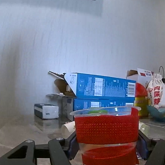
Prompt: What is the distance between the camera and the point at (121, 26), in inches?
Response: 38.7

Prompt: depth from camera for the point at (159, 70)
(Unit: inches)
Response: 40.4

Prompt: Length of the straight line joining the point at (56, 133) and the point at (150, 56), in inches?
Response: 39.9

